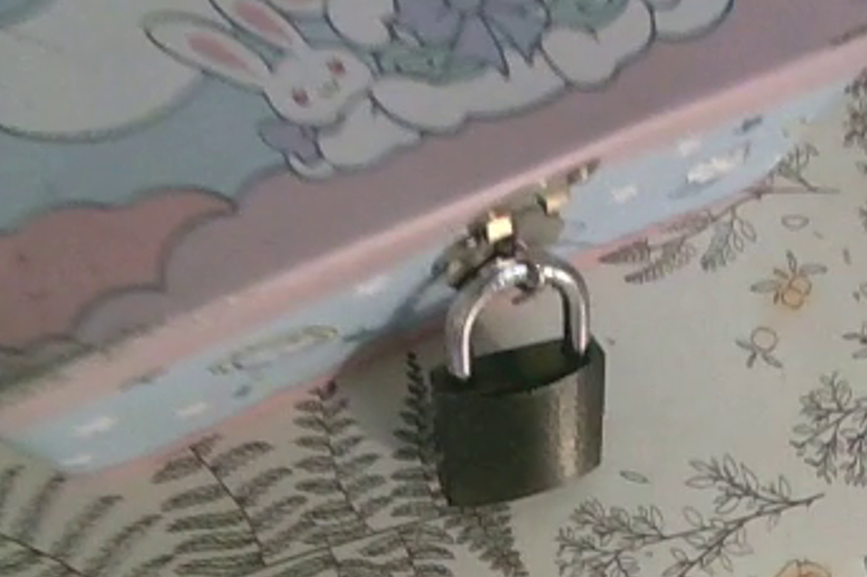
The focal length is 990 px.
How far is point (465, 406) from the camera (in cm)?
17.2
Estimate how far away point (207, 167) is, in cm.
12.3
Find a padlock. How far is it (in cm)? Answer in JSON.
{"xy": [520, 406], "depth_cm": 17.2}
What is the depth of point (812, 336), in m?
0.222
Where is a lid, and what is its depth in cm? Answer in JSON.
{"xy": [147, 34], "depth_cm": 12.6}
